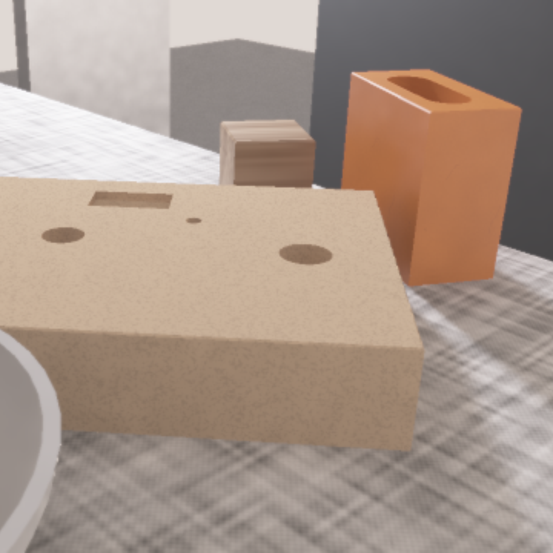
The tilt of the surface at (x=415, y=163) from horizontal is 89 deg.
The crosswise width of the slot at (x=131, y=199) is 0.015 meters.
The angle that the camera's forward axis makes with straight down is 66 deg.
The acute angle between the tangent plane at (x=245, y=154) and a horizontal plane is 90 deg.
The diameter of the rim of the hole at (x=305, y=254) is 0.015 meters.
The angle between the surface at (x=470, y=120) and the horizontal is 89 deg.
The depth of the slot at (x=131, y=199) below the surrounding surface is 0.003 meters.
